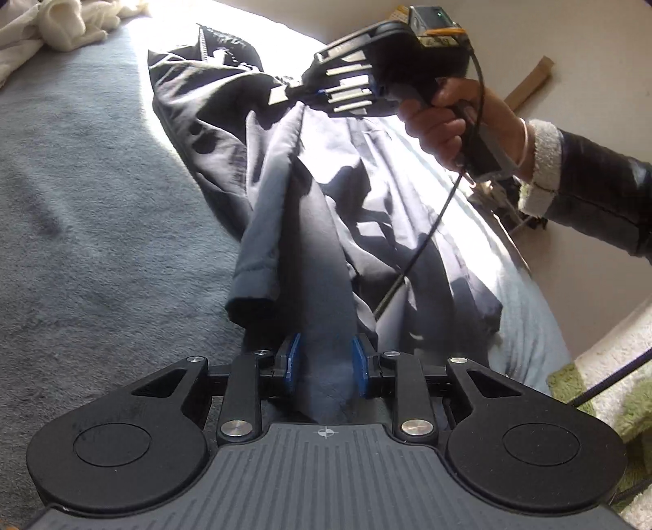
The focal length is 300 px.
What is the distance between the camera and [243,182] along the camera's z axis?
8.76 inches

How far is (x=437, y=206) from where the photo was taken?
1.579ft

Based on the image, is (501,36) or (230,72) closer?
(230,72)

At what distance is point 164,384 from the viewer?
7.8 centimetres

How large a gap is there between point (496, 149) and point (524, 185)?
0.090 metres

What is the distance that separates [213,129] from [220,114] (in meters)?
0.029

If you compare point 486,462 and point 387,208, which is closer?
point 486,462

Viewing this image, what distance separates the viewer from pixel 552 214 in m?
0.272

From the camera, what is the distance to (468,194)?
661 millimetres

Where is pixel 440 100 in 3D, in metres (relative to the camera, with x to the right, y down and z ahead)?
(0.095, -0.141, 0.217)

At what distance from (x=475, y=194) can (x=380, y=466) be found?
747 millimetres

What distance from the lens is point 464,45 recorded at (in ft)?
0.650

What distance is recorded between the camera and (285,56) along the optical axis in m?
0.539

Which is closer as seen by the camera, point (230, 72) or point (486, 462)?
point (486, 462)

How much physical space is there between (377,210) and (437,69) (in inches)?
6.40

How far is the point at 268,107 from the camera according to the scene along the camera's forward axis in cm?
26.4

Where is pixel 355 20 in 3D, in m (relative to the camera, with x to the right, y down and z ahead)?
(0.176, -1.552, 1.438)

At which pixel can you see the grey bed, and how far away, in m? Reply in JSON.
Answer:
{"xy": [81, 227], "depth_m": 0.132}
